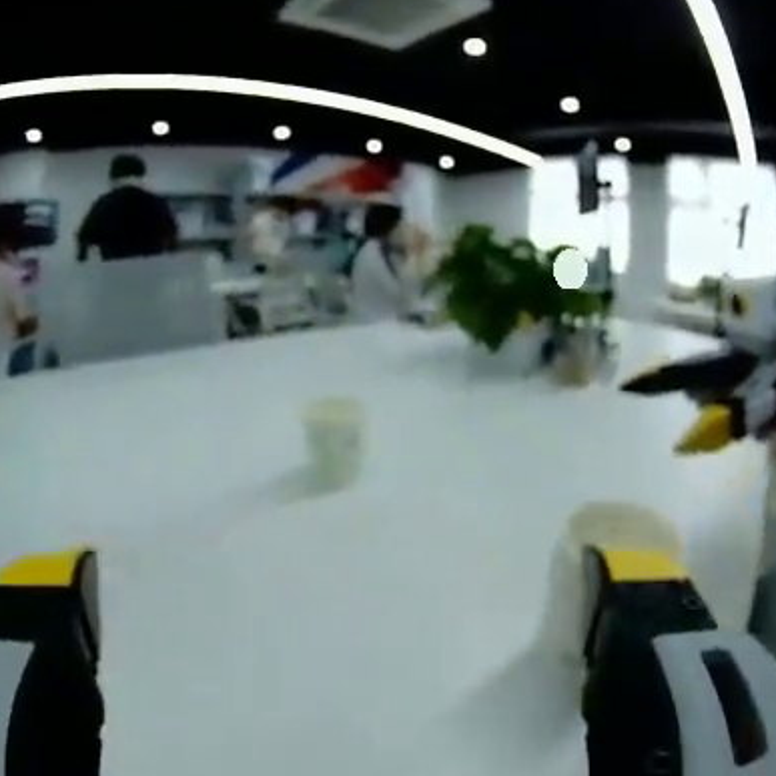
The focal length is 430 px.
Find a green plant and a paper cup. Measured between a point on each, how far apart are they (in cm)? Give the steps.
Green plant: pixel (500, 287), depth ≈ 72.8 cm
Paper cup: pixel (331, 420), depth ≈ 41.7 cm
Difference across the image ≈ 37.0 cm
Depth difference = 72.8 − 41.7 = 31.1 cm
Distance = √(difference across the image² + depth difference²) = √(37.0² + 31.1²) = 48.3 cm
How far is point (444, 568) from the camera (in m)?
0.314
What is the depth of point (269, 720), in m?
0.183
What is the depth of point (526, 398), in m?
0.704
